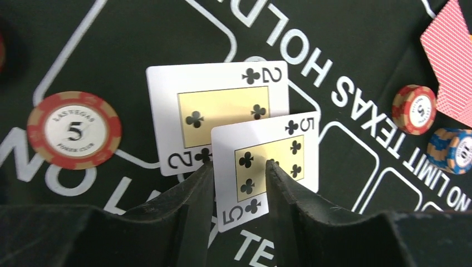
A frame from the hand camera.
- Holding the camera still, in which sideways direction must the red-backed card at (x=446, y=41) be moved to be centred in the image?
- left
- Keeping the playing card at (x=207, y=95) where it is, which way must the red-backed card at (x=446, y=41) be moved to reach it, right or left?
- left
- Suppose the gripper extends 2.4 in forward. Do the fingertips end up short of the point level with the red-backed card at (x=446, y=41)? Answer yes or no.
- yes
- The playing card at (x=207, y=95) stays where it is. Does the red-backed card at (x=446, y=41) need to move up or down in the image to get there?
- down
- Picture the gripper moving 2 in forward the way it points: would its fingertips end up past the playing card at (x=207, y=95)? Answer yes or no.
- yes
